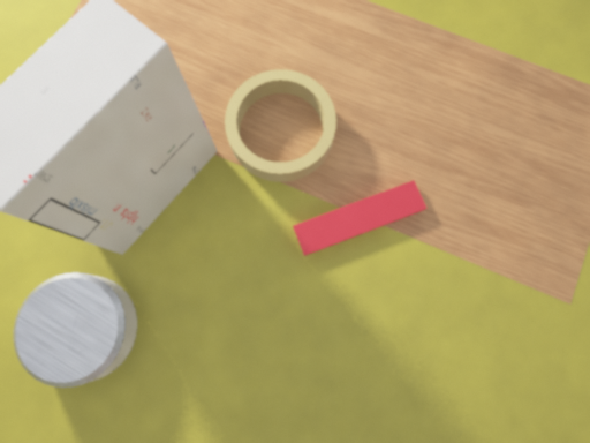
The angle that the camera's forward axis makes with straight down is 12°.
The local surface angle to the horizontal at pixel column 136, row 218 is 90°.
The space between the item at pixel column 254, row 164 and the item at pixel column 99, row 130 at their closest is 12 millimetres.
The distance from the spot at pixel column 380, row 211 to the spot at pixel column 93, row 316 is 244 millimetres.
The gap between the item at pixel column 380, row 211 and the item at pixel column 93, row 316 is 147 millimetres.
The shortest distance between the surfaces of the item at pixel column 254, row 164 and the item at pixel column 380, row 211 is 39 millimetres.
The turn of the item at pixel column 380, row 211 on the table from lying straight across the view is 21°.
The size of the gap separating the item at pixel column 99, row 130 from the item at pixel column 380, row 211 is 97 millimetres.
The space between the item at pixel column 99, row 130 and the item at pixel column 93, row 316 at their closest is 23 millimetres.
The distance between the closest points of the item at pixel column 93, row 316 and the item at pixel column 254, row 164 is 146 millimetres.
